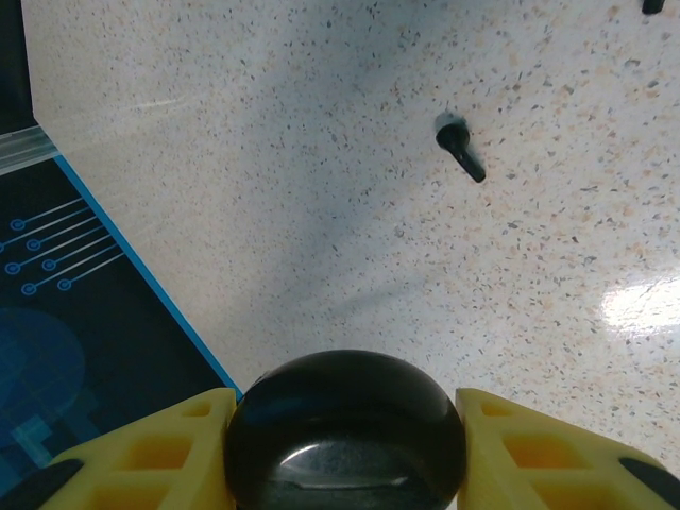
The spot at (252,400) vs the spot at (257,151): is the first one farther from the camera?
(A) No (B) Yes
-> A
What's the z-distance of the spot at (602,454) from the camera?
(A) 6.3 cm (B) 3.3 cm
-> A
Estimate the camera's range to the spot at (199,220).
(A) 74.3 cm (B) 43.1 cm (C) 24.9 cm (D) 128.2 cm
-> B
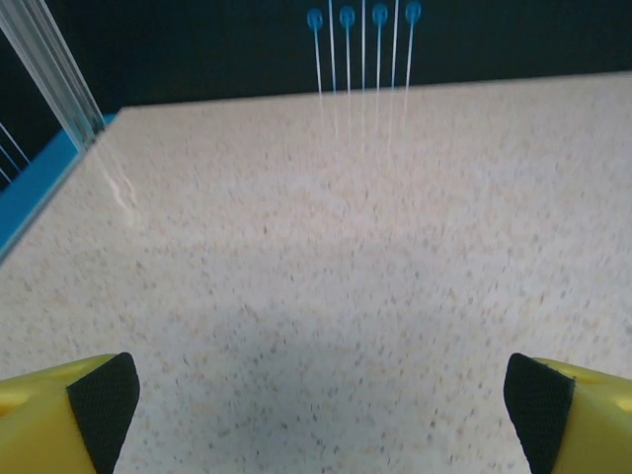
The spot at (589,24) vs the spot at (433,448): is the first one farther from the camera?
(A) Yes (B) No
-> A
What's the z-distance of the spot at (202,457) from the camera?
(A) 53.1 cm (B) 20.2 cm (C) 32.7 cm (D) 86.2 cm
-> B
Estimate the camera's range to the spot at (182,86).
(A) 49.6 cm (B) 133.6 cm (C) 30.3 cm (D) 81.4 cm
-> A
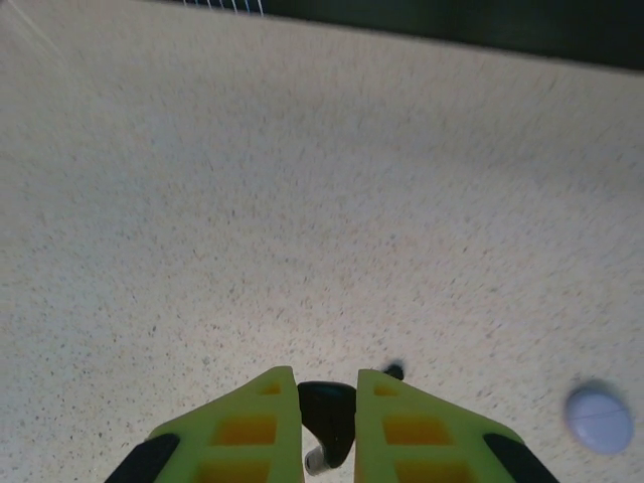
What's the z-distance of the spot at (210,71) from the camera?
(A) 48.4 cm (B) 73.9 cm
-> A
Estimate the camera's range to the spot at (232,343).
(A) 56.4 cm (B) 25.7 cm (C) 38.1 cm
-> C
